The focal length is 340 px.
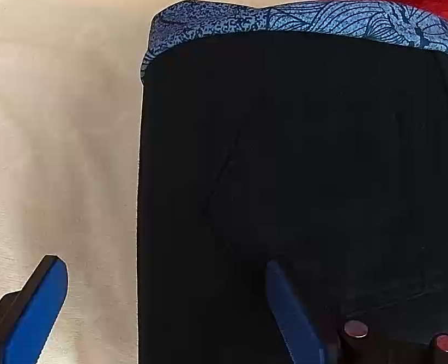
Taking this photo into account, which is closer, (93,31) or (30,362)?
(30,362)

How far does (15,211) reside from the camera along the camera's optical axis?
16.3 centimetres

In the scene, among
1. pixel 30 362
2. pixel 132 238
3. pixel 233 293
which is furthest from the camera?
pixel 132 238

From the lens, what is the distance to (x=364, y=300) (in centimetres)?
12.8

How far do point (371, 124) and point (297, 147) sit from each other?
0.04 m

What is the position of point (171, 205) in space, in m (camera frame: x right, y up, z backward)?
(-0.021, -0.010, -0.134)

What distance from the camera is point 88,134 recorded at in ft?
0.60

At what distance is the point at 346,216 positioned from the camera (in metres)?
0.14

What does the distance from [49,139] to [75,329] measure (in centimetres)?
11.0

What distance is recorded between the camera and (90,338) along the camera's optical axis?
0.508ft

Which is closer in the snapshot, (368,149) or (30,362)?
(30,362)

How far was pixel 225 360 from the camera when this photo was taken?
112 mm

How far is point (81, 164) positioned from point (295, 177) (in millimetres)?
117

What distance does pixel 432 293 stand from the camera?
131 mm

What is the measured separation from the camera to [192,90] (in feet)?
0.50

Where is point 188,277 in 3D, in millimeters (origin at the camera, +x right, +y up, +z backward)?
(-13, -36, -125)

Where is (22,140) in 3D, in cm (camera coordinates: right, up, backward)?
(-11.8, 2.4, -17.3)

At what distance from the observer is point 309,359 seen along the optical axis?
0.08 m

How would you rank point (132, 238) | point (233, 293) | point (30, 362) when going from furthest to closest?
point (132, 238) > point (233, 293) > point (30, 362)

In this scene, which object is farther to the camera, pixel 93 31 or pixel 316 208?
pixel 93 31

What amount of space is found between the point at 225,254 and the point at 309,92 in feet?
0.29

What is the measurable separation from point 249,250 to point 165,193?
0.04 m

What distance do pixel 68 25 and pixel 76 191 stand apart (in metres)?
0.12
